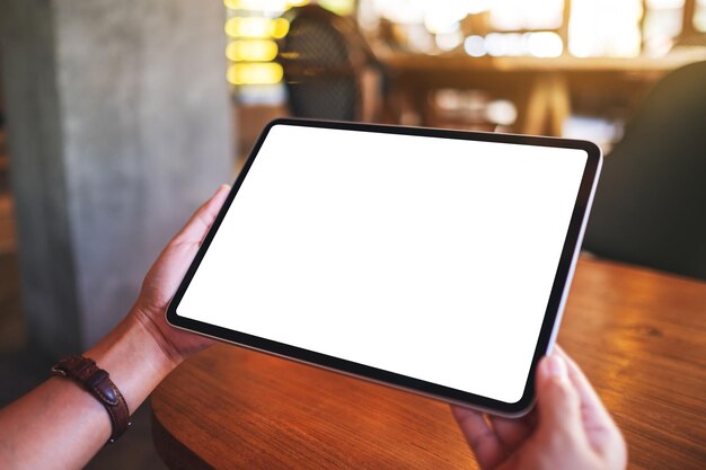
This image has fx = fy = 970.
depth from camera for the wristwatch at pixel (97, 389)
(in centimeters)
The wristwatch at pixel (97, 389) sits about 62.4 centimeters away.
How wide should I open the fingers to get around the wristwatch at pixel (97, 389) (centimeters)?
About 1.6 centimeters.
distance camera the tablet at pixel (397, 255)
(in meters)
Approximately 0.589 meters.
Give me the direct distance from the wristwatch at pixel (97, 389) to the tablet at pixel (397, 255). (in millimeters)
approx 213 millimeters
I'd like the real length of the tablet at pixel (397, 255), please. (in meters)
Roughly 0.232 meters at its longest.
